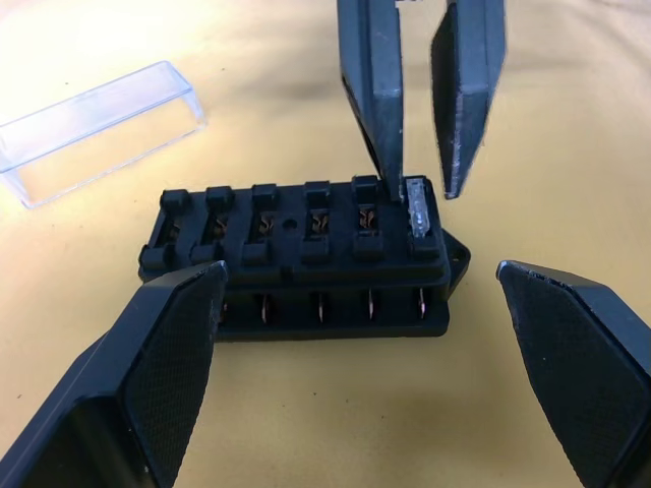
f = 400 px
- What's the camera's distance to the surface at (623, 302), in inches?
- Approximately 2.7 inches
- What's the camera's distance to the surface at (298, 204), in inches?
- Approximately 4.9 inches
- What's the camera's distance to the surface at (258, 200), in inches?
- Approximately 4.9 inches
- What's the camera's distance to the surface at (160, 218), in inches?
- Approximately 5.0 inches
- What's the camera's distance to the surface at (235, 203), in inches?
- Approximately 5.1 inches
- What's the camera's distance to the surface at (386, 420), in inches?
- Approximately 4.3 inches
